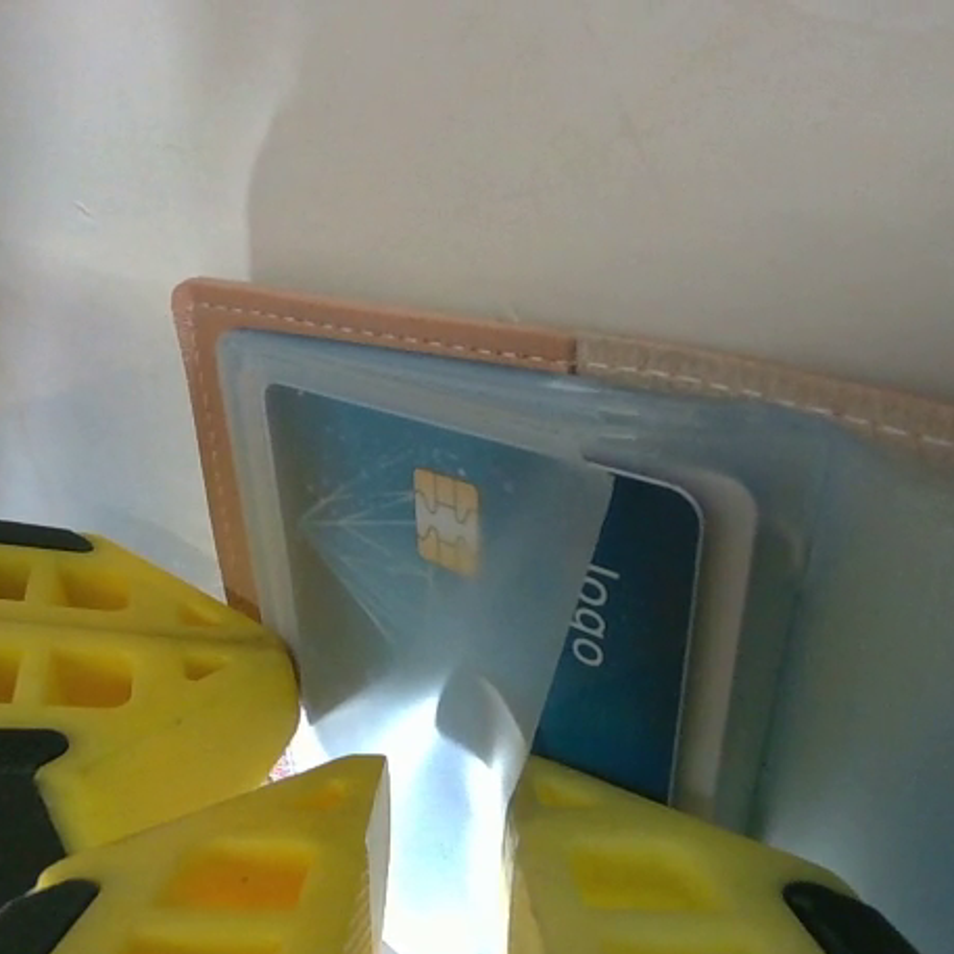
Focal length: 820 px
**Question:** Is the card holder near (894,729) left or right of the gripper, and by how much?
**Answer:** From here, 0.040 m to the right.

